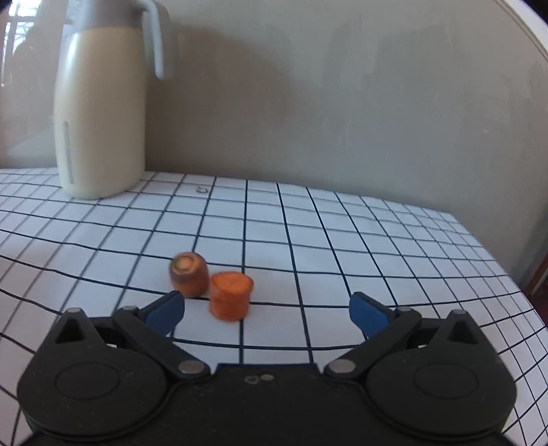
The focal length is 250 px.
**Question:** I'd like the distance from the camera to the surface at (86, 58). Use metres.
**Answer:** It's 0.179 metres away.

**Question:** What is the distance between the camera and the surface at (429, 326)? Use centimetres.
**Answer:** Looks like 7.6 centimetres.

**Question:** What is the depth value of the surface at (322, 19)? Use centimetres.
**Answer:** That's 27.4 centimetres.

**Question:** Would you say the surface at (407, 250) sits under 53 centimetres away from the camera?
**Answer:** yes

